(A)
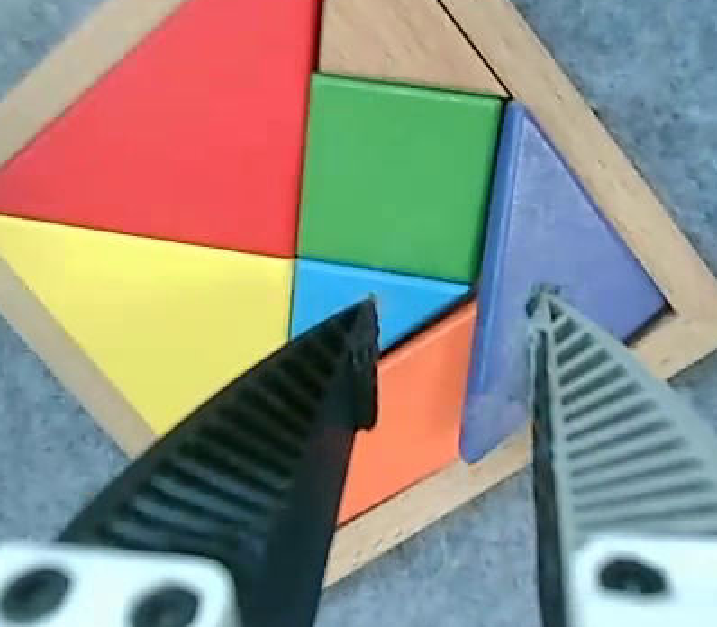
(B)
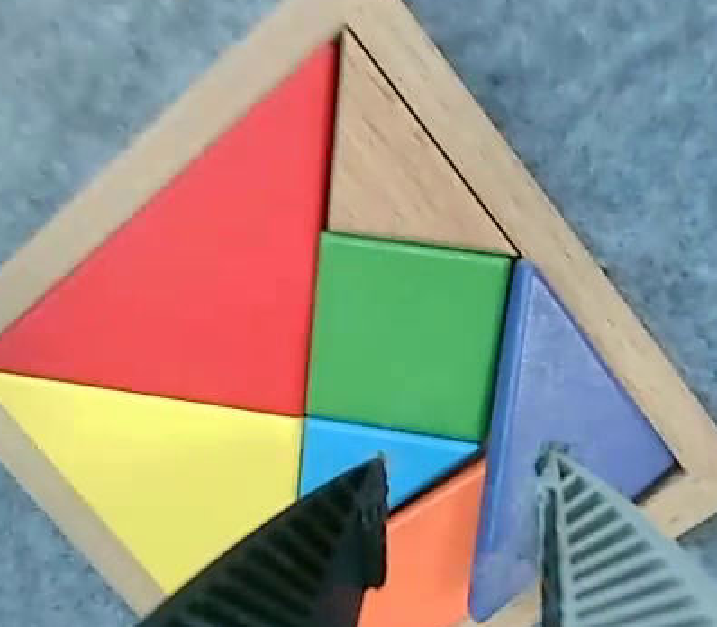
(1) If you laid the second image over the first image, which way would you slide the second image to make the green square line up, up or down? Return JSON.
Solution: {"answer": "up"}
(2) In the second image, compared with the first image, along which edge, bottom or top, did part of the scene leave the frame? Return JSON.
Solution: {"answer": "bottom"}
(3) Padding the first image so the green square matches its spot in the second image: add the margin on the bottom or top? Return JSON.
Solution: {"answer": "top"}
